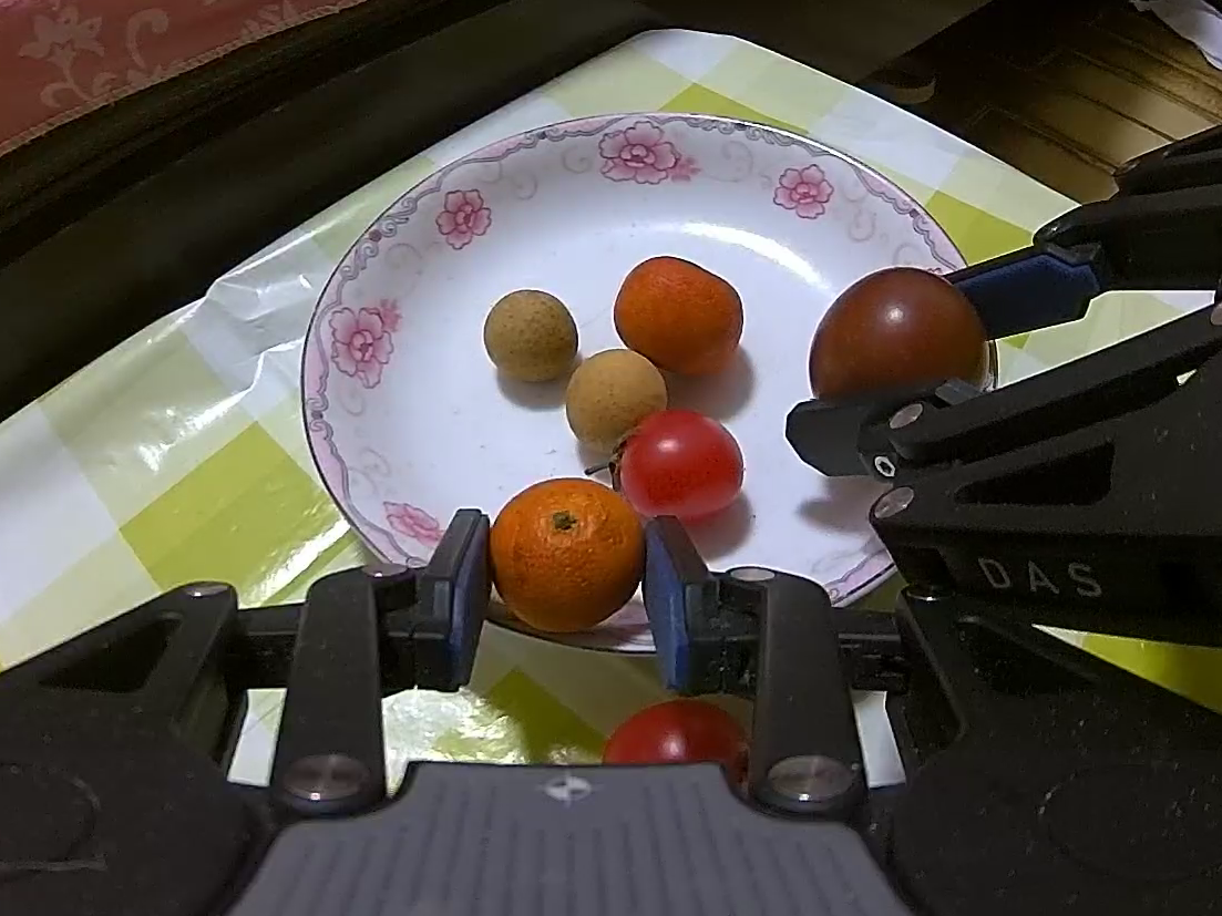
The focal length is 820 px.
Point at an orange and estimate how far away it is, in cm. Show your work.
Location: (568, 543)
Opposite edges: (559, 478), (576, 630)
Size in pixels = sqrt((576 - 559)^2 + (630 - 478)^2) = 153 px
Actual size ≈ 2.7 cm
Depth = focal length * actual size / size in pixels = 820 * 2.7 / 153 = 14.5 cm
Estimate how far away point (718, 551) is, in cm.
18.8
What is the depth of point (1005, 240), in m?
0.255
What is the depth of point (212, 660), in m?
0.080
